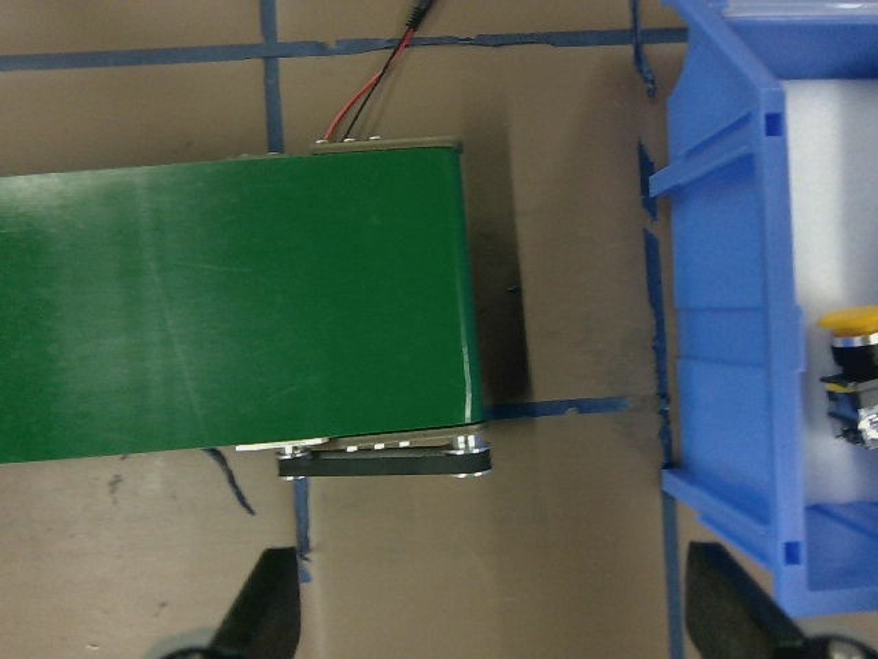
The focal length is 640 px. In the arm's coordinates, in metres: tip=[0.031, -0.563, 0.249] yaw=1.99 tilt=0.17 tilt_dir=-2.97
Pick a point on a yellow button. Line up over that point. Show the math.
Yellow button: pixel (858, 321)
Spot straight below the gripper: (452, 454)
Gap right in the picture ≈ 0.234 m
Gap up in the picture ≈ 0.069 m
Picture right, in the arm's axes = (cos(yaw), sin(yaw)) = (cos(1.99), sin(1.99)) = (-0.407, 0.913)
Picture up, in the arm's axes = (-sin(yaw), cos(yaw)) = (-0.913, -0.407)
Move = gap right × picture right + gap up × picture up = 0.234 × (-0.407, 0.913) + 0.069 × (-0.913, -0.407) = (-0.158, 0.186) m
Goal = tip + move = (0.031, -0.563) + (-0.158, 0.186) = (-0.127, -0.377) m
Length of the move = √((-0.158)² + 0.186²) = 0.244 m
Lined up already (within 0.02 m)? 0.244 ≥ 0.02, so no
